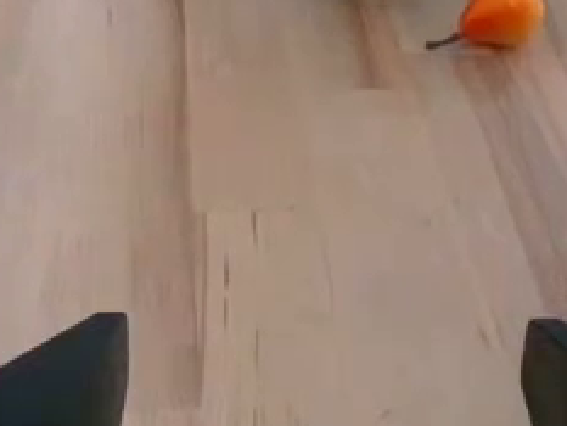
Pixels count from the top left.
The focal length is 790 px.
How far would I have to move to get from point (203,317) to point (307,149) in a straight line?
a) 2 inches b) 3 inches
b)
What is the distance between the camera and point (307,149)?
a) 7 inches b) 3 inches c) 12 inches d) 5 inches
c)
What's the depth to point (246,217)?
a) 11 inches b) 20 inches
a)
